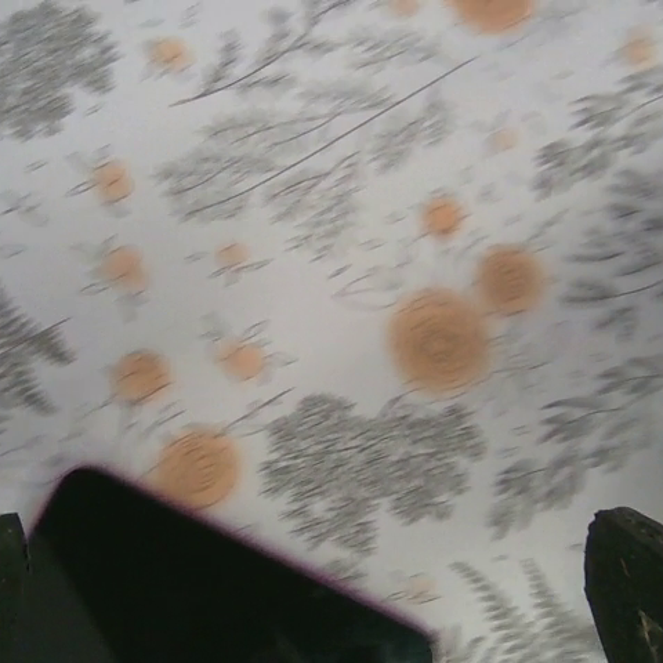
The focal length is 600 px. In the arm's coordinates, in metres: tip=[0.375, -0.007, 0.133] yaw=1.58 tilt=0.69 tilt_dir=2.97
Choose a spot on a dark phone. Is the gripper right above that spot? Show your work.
Dark phone: pixel (188, 600)
Going straight down, the gripper lands at: (253, 508)
Offset right in the image ≈ -0.022 m
Offset up in the image ≈ -0.029 m
Image right, in the arm's axes = (cos(yaw), sin(yaw)) = (cos(1.58), sin(1.58)) = (-0.009, 1.000)
Image up, in the arm's axes = (-sin(yaw), cos(yaw)) = (-1.000, -0.009)
Move = offset right × image right + offset up × image up = -0.022 × (-0.009, 1.000) + (-0.029) × (-1.000, -0.009) = (0.029, -0.022) m
Goal = tip + move = (0.375, -0.007) + (0.029, -0.022) = (0.404, -0.029) m
Distance to move = √(0.029² + (-0.022)²) = 0.036 m
Lined up (within 0.02 m)? 0.036 ≥ 0.02, so no
